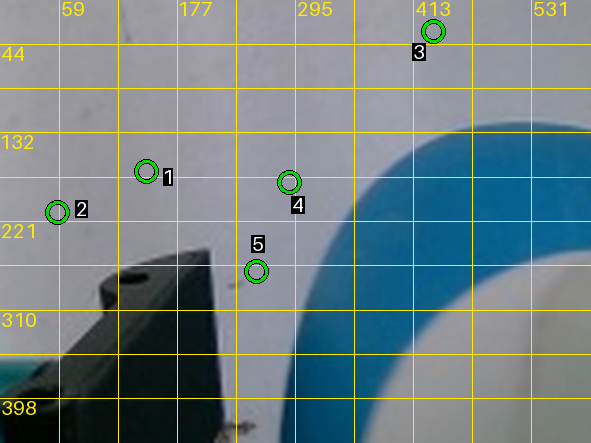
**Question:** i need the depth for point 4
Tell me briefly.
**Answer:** Point 4 is at a depth of 25.1 centimeters.

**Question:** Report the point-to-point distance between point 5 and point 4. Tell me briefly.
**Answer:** Going straight from point 5 to point 4 covers 2.9 centimeters.

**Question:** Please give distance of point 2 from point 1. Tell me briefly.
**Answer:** The distance separating point 2 and point 1 is roughly 2.9 centimeters.

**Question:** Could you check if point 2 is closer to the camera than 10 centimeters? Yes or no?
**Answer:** no

